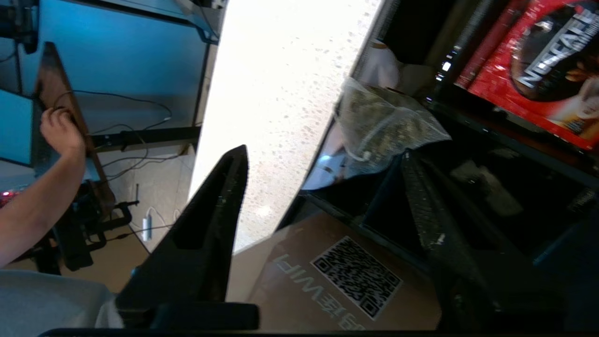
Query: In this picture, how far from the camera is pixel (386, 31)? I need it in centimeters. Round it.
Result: 15 cm from the camera.
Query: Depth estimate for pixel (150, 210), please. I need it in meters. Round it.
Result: About 2.35 m.
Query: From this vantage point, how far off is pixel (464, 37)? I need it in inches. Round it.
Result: Roughly 5 in from the viewpoint.
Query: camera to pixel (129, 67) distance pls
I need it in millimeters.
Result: That's 1466 mm.
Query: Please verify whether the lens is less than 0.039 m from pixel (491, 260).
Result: no
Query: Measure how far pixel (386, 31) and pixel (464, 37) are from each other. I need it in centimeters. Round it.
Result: approx 3 cm
